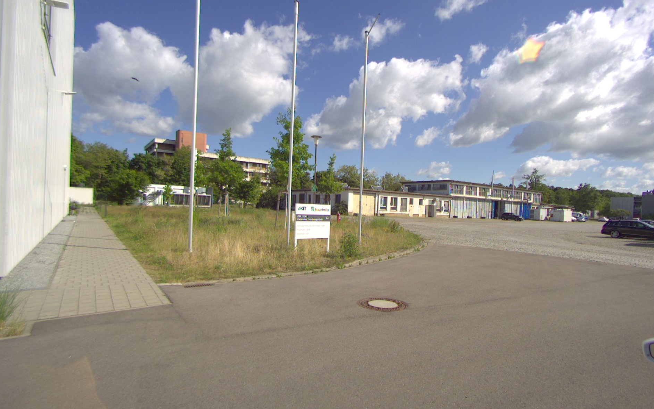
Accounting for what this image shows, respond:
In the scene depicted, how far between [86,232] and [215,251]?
7717 millimetres

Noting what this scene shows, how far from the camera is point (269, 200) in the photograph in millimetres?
66349

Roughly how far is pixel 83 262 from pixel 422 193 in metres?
61.4

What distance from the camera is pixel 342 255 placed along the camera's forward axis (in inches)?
379

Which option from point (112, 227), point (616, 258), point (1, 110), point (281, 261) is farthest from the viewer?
point (112, 227)

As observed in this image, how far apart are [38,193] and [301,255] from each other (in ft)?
25.3

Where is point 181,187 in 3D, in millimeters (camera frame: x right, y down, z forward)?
(-25061, -2804, 59121)

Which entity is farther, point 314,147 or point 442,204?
point 442,204

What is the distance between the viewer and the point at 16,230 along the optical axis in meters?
6.64

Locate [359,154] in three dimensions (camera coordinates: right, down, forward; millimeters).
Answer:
(1300, -1910, 13543)

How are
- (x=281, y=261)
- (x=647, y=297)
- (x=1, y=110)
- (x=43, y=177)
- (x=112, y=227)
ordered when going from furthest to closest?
(x=112, y=227) > (x=43, y=177) > (x=281, y=261) > (x=647, y=297) > (x=1, y=110)

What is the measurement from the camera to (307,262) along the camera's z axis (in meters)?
8.58

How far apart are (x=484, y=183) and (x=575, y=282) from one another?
7643 cm

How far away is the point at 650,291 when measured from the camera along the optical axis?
6.65m

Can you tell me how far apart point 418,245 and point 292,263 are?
25.2 feet

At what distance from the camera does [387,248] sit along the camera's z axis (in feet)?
38.3

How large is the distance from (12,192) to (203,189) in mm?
57993

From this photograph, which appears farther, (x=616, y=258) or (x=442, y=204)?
(x=442, y=204)

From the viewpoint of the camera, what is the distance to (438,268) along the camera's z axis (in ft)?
28.1

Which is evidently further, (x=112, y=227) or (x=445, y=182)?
(x=445, y=182)

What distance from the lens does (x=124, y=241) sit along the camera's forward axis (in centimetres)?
1106

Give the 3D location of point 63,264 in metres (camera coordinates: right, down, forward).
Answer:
(-5.39, 1.18, 7.01)

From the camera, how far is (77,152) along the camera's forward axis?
73068 millimetres
